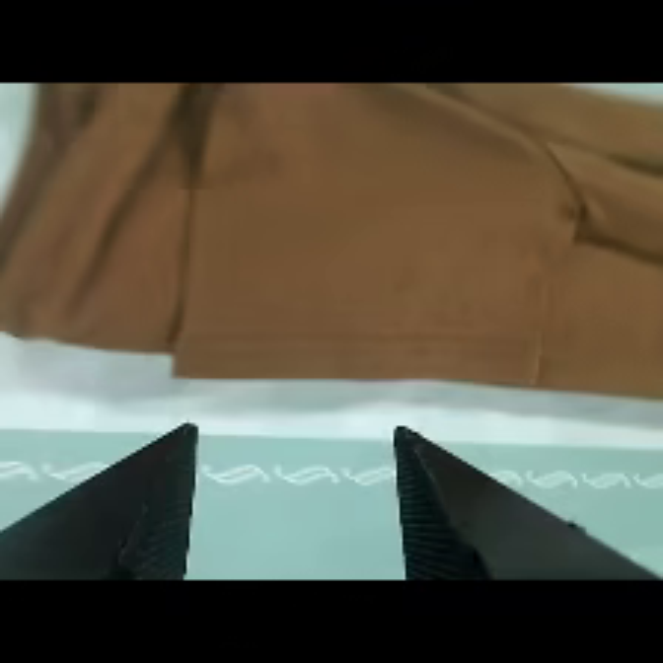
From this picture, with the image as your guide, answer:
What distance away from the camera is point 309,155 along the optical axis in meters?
0.323

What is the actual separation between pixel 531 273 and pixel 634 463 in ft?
0.423

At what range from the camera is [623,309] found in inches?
15.04

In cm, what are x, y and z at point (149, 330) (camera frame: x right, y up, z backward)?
(-7.0, 0.6, -31.3)

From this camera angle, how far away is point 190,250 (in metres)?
0.316

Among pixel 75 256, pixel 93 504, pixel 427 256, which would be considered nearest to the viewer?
pixel 93 504

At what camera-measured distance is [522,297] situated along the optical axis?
0.362 meters

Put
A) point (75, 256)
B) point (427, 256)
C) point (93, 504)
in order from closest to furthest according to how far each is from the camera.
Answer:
point (93, 504), point (75, 256), point (427, 256)

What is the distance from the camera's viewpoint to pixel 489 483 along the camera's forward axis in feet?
0.329

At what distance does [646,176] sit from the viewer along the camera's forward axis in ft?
1.226

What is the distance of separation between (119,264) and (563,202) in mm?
223

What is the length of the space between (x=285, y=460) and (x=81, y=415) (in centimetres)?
9.6

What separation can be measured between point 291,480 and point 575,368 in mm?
162

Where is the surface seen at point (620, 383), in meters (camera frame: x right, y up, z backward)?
(0.168, -0.022, -0.383)

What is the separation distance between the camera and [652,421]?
39.9 centimetres

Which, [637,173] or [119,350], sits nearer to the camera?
[119,350]

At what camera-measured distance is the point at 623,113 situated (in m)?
0.368

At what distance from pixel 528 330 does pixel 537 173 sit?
0.079 meters

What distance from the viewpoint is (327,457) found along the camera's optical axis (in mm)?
345

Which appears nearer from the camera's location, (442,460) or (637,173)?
(442,460)

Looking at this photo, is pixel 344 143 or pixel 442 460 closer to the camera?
pixel 442 460

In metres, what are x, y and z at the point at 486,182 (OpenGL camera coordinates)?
(0.088, 0.079, -0.351)
